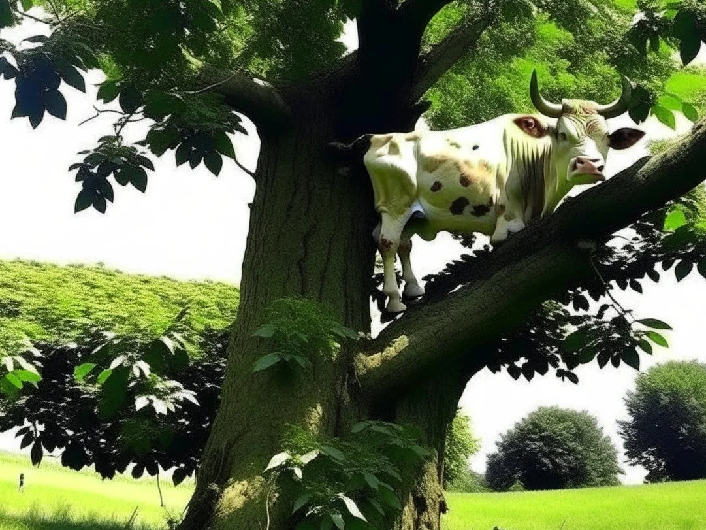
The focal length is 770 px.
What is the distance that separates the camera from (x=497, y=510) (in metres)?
9.16

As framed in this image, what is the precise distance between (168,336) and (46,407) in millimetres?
2191

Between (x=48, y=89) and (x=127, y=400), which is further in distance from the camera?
(x=127, y=400)

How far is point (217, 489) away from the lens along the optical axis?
352 centimetres

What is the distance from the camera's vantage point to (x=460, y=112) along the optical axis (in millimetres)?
7137

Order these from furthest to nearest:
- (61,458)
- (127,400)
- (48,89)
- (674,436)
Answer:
(674,436)
(61,458)
(127,400)
(48,89)

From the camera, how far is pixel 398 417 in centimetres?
415

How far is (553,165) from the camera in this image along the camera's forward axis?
4147mm

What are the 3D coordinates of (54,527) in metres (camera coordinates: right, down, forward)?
(-2.22, 1.95, 5.73)

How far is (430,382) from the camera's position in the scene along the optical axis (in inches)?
170

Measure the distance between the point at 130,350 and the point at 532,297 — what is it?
2.22 m

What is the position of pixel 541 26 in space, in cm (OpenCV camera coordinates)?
(163, -207, 660)

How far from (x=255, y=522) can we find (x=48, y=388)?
3260 millimetres

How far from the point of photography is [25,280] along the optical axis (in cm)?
719

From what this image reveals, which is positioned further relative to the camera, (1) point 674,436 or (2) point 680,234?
(1) point 674,436

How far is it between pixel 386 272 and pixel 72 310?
3303mm

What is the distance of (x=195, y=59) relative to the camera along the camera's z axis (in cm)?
462

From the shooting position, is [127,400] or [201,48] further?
[127,400]

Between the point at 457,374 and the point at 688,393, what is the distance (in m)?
21.5

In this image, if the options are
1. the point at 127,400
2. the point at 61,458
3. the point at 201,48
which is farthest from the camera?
the point at 61,458

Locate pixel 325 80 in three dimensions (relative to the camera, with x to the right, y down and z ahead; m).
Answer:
(-0.18, -1.23, 5.13)

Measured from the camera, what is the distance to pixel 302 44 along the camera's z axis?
5.04m

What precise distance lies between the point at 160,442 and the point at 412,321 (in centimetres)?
210
